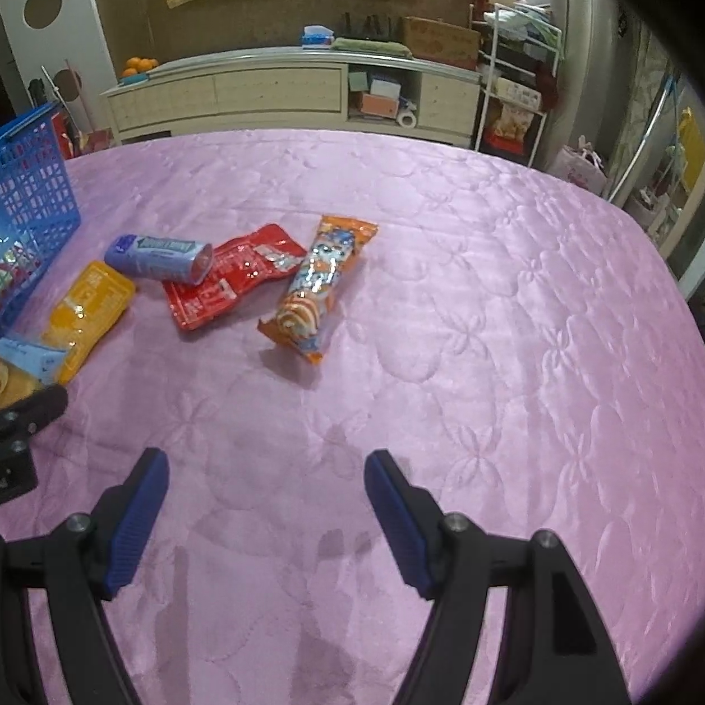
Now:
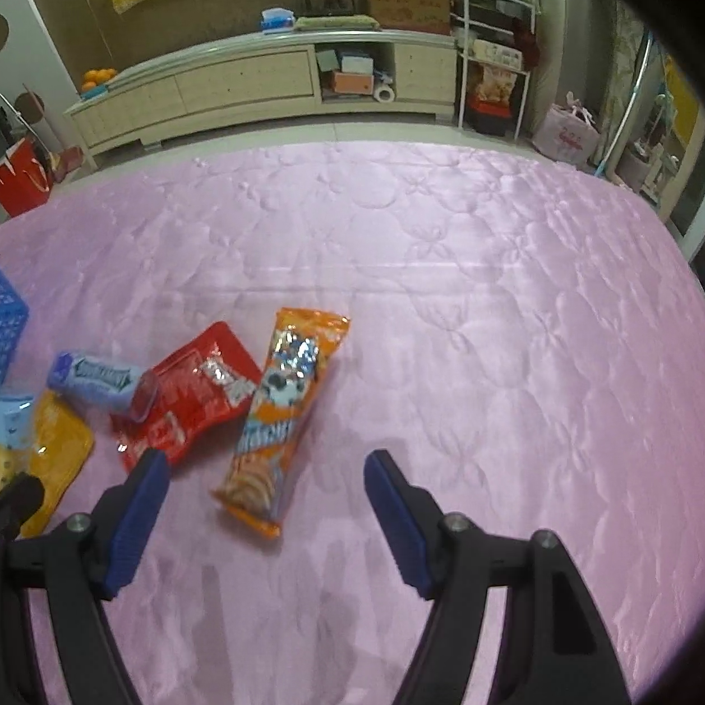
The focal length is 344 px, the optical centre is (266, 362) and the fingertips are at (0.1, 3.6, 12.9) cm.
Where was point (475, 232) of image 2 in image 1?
[475, 201]
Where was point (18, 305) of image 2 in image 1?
[72, 215]
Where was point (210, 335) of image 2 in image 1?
[262, 231]
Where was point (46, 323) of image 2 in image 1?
[99, 228]
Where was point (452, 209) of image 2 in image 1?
[458, 186]
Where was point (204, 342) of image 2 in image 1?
[257, 236]
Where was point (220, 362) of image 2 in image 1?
[271, 248]
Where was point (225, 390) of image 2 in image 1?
[275, 264]
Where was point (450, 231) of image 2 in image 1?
[455, 198]
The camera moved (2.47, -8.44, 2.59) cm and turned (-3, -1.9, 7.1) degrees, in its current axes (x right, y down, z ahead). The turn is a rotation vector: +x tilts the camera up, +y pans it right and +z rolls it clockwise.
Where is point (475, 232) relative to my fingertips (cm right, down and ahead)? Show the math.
Same point in image 1: (475, 201)
Lens distortion: too large to triangulate
Depth by eye ≈ 20.0 cm
Right of the camera ≈ 15.0 cm
Down from the camera ≈ -9.3 cm
From the fingertips = (right, down, depth) − fingertips = (15.0, -9.3, 20.0) − (0.1, 3.6, 12.9) = (14.9, -12.9, 7.1) cm
Is that point where the fingertips would close? no
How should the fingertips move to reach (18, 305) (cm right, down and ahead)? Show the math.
Same point in image 1: (72, 215)
Lens distortion: too large to triangulate
Depth by eye ≈ 24.4 cm
Right of the camera ≈ -22.0 cm
Down from the camera ≈ -5.1 cm
From the fingertips = (right, down, depth) − fingertips = (-22.0, -5.1, 24.4) − (0.1, 3.6, 12.9) = (-22.1, -8.7, 11.5) cm
Is that point where the fingertips would close? no
